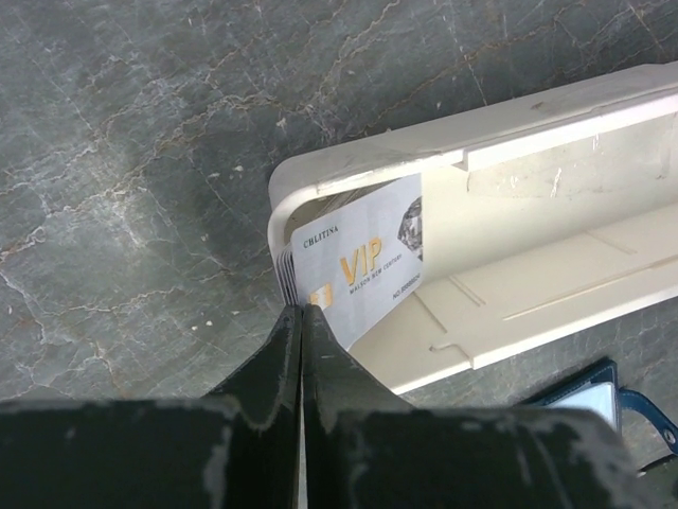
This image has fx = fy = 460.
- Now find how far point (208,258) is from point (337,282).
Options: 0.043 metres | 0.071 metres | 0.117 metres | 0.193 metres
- 0.071 metres
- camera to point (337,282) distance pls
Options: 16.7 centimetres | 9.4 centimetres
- 16.7 centimetres
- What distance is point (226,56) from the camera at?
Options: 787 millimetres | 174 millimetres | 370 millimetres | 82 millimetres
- 174 millimetres
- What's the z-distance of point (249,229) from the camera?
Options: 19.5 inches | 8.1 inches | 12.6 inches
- 8.1 inches
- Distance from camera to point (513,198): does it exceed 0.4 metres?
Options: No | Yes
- No
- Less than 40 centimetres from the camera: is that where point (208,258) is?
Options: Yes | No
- Yes
